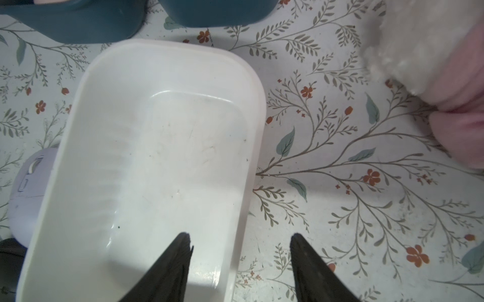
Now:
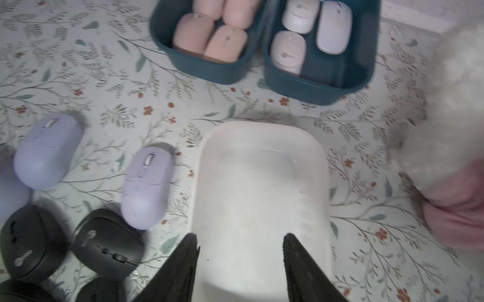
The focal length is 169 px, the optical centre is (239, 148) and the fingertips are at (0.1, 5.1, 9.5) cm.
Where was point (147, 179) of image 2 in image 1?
[28, 191]
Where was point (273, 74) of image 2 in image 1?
out of view
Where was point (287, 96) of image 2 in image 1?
[205, 26]
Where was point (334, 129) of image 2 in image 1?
[279, 50]
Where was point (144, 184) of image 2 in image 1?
[26, 198]
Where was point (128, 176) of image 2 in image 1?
[11, 194]
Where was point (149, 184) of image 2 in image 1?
[31, 197]
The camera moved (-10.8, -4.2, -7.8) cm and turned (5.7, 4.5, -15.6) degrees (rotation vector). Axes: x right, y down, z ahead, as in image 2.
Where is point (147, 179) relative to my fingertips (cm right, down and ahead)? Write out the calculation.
Match in image 1: (28, 191)
Lens distortion: small
Corrected for the turn = (28, 191) rotated by (-5.7, -4.5, 15.6) degrees = (-20, 146)
Parallax in x = -20 - 147 = -167 px
Pixels from centre = -20 - 239 = -259 px
Depth = (focal length × move right - pixels from centre × move ahead) / parallax = (169 × (-10.8) - (-259) × (-7.8)) / (-167) = (-1825.2 - 2020.2) / (-167) = -3845.4 / (-167) = 23.0 cm
Right of the camera ≈ -12.5 cm
Down from the camera ≈ 3.9 cm
From the fingertips = (right, down, depth) - fingertips = (-12.5, 3.9, 23.0) - (0.1, 5.1, 9.5) = (-12.6, -1.2, 13.5) cm
Between the fingers? no
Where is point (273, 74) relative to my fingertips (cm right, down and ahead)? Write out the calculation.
Match in image 1: out of view, so can't triangulate
Estimated depth ≈ 25.5 cm
Right of the camera ≈ 5.1 cm
Down from the camera ≈ -10.4 cm
From the fingertips = (right, down, depth) - fingertips = (5.1, -10.4, 25.5) - (0.1, 5.1, 9.5) = (5.0, -15.5, 16.0) cm
Between the fingers? no
